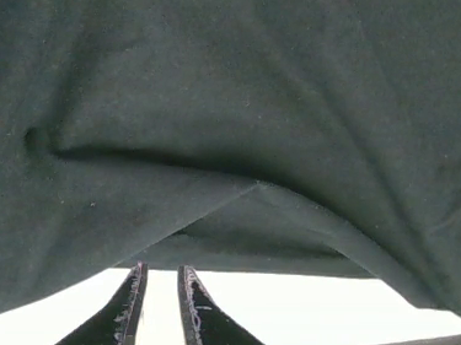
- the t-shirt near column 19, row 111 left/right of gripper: left
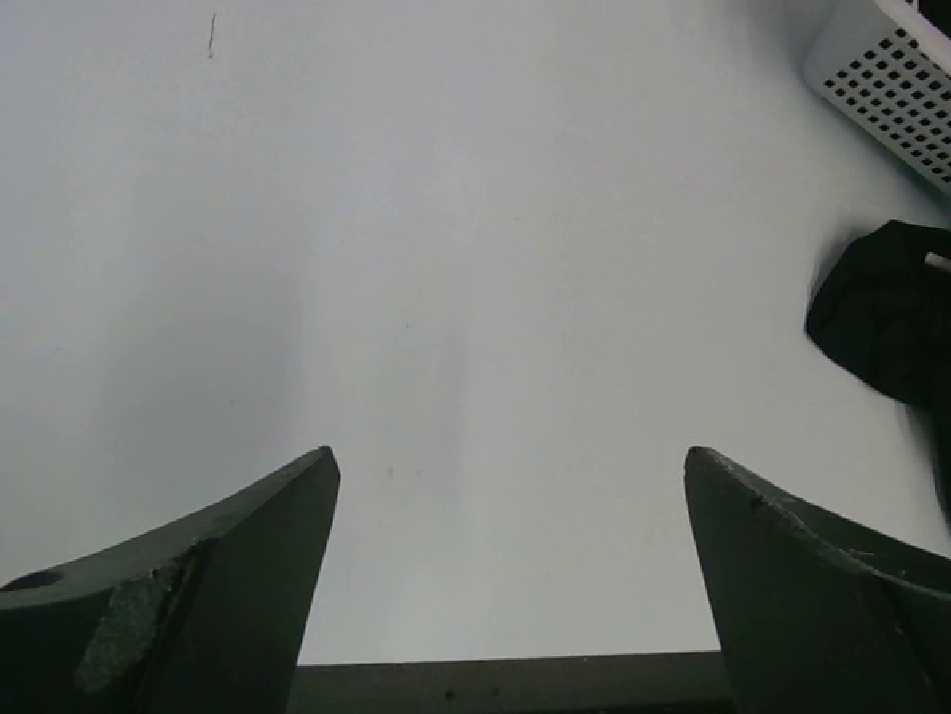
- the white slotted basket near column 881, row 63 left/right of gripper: right
